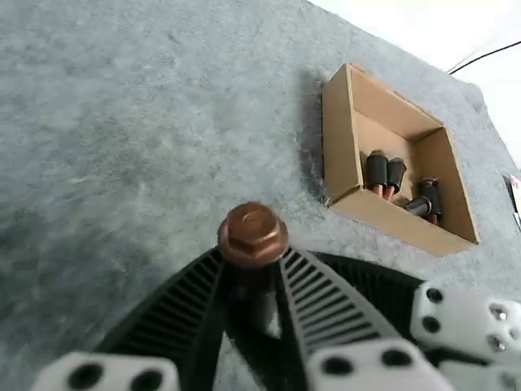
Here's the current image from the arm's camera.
### Hey, how wide's the bolt at 251,235?
About 2.1 centimeters

### how far away is the dark sleeve at 251,297 from the camera in this shot
About 12.3 centimeters

